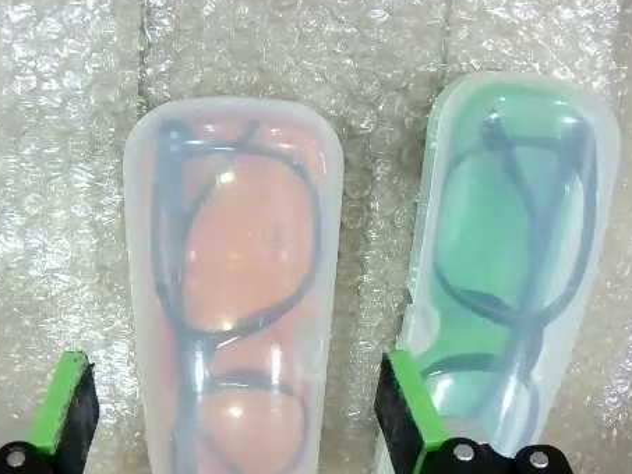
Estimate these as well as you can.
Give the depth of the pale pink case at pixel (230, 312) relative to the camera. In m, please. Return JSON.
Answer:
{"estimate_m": 0.158}
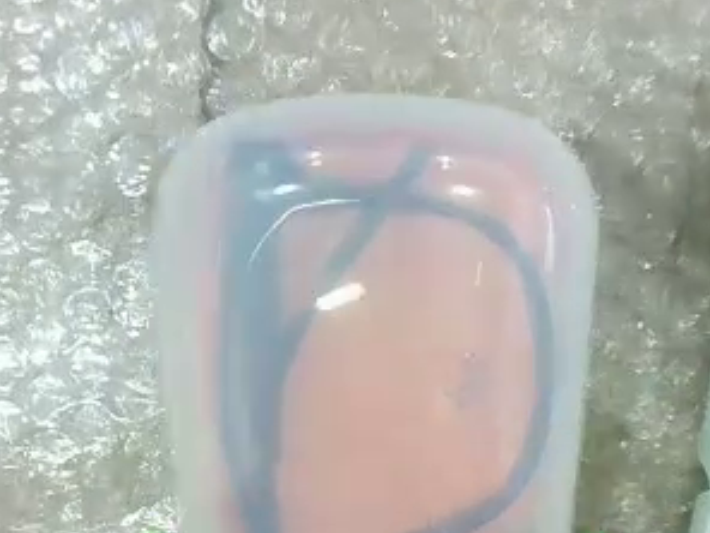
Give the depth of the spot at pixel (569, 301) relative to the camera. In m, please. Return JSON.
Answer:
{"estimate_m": 0.111}
